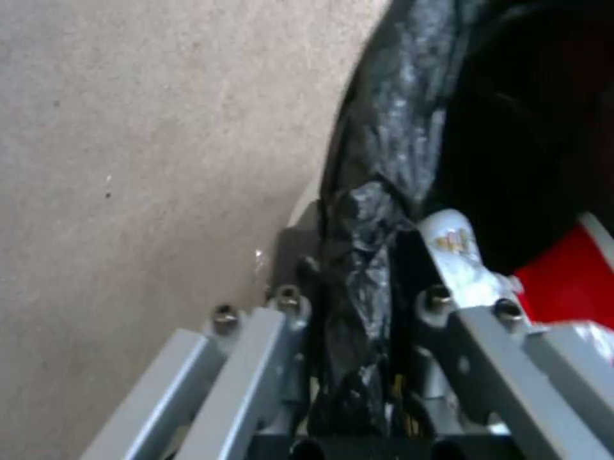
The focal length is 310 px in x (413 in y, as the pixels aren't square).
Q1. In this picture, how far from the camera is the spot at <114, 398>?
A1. 25.8 cm

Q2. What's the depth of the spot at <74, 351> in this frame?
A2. 25.5 cm

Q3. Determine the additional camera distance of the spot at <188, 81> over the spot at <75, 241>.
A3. 5.2 cm

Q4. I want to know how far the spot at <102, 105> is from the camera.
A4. 29.3 cm

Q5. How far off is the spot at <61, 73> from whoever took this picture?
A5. 28.6 cm

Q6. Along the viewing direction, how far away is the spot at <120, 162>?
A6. 29.0 cm

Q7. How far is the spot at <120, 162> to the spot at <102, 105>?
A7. 4.5 cm

